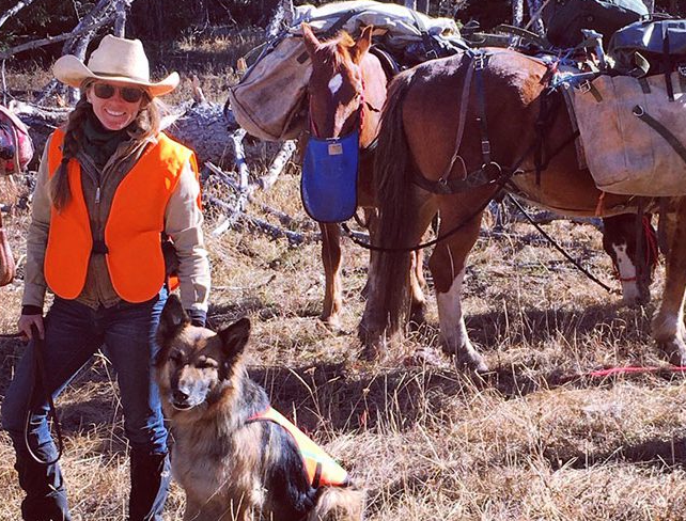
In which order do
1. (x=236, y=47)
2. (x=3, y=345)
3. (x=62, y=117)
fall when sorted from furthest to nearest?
(x=236, y=47), (x=62, y=117), (x=3, y=345)

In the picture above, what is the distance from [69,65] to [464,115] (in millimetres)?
2836

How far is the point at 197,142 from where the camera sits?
10121 millimetres

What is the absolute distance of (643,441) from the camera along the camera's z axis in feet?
14.5

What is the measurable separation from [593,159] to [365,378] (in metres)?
2.05

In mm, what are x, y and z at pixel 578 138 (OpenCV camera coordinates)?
(1526, -792, 5362)

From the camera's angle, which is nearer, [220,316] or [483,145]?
[483,145]

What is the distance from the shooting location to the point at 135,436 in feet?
11.3

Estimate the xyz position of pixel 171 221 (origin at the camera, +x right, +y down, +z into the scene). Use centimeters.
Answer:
(-70, -16, 336)

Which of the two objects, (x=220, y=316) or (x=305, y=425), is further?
(x=220, y=316)

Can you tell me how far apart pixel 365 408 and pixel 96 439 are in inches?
62.5

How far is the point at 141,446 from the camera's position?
3.47m

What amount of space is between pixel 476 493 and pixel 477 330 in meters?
2.76

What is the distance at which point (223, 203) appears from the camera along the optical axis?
908 cm

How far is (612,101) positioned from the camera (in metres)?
5.14

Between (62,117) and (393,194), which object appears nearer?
(393,194)

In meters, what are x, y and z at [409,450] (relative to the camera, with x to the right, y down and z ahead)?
(0.36, 1.04, 4.48)

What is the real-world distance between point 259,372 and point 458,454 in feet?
5.96

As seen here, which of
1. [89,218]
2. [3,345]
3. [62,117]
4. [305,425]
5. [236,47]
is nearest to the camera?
[89,218]

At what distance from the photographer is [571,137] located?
17.7ft

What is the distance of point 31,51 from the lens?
684 inches

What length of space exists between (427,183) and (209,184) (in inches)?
185

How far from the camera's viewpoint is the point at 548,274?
25.2ft
